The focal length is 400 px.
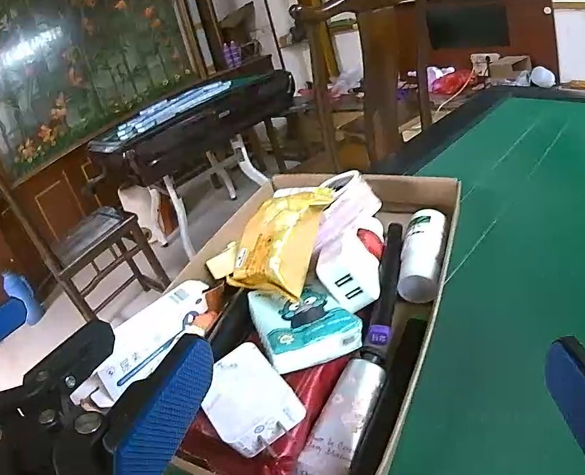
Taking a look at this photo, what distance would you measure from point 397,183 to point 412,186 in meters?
0.01

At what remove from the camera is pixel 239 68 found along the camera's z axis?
9.997 feet

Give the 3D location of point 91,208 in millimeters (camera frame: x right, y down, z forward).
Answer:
(-1435, -185, 2590)

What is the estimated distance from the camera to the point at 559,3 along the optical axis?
1490 mm

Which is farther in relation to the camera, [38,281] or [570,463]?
[38,281]

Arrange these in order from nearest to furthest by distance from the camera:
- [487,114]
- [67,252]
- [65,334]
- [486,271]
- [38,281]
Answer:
1. [486,271]
2. [487,114]
3. [67,252]
4. [65,334]
5. [38,281]

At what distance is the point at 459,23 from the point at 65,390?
2470 millimetres

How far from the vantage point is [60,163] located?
7.873 feet

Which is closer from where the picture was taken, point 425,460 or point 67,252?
point 425,460

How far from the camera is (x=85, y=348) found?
156 mm

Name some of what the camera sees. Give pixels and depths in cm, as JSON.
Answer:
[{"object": "white charger", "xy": [348, 280], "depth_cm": 24.4}, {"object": "cardboard box", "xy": [443, 239], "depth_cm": 28.9}, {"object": "yellow cracker packet", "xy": [280, 239], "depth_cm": 25.5}, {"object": "green table", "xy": [580, 195], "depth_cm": 31.4}, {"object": "teal tissue pack", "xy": [303, 322], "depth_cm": 23.2}]

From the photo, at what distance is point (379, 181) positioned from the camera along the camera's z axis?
0.37 m

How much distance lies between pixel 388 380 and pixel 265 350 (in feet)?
0.24

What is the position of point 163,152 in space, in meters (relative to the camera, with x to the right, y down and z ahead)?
(-0.510, -0.320, 1.493)

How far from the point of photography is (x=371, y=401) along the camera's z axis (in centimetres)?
20.5

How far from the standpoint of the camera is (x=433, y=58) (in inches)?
87.33

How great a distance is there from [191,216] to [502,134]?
7.559ft

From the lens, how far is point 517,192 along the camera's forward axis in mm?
356
